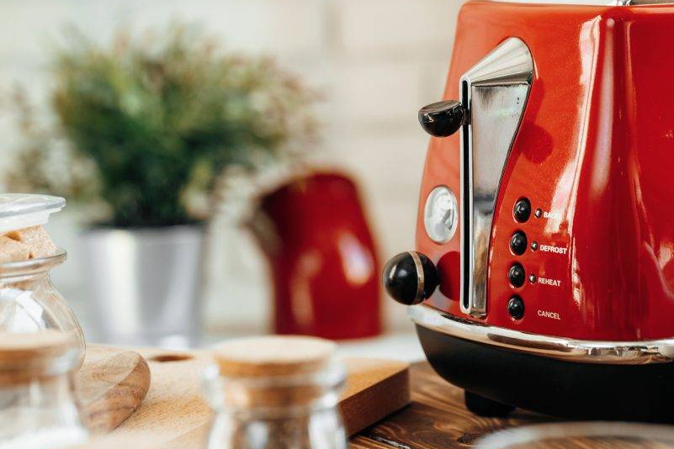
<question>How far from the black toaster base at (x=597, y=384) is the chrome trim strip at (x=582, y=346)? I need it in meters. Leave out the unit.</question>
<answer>0.021</answer>
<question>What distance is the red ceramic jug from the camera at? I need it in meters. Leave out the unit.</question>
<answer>1.308</answer>
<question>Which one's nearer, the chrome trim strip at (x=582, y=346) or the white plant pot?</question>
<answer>chrome trim strip</answer>
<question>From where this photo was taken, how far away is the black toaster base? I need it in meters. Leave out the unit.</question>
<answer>0.744</answer>
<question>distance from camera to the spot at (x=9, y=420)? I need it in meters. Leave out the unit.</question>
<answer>0.622</answer>
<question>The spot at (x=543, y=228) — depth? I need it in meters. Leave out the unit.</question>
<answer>0.751</answer>
